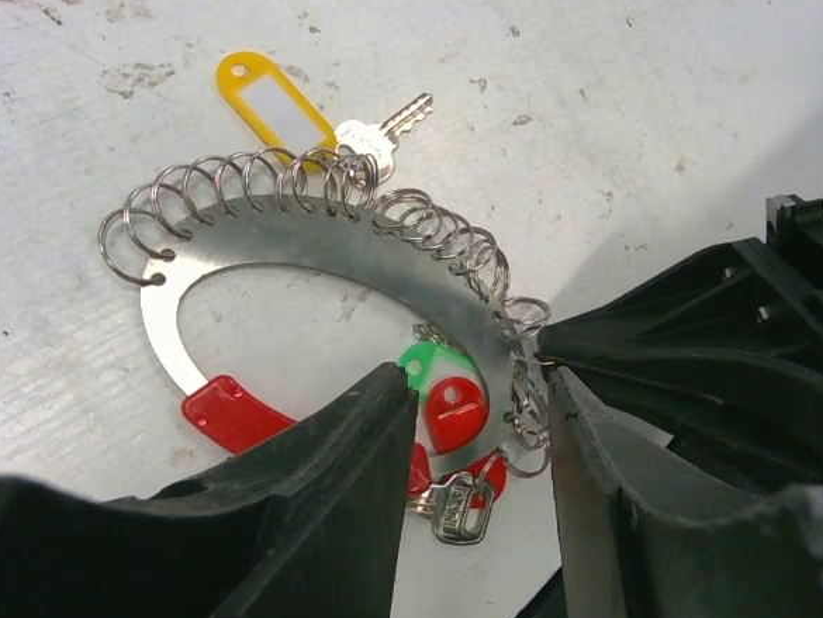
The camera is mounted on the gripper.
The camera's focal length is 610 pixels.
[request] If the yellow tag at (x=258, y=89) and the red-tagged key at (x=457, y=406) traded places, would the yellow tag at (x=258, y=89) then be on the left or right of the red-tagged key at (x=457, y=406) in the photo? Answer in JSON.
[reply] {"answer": "right"}
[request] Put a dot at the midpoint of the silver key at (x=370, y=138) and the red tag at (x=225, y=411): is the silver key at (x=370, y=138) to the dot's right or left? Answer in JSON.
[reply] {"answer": "right"}
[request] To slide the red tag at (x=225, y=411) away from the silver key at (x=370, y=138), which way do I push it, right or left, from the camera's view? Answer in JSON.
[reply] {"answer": "left"}
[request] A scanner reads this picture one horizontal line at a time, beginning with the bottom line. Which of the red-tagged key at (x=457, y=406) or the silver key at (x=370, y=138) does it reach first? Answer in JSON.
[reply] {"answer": "the red-tagged key"}
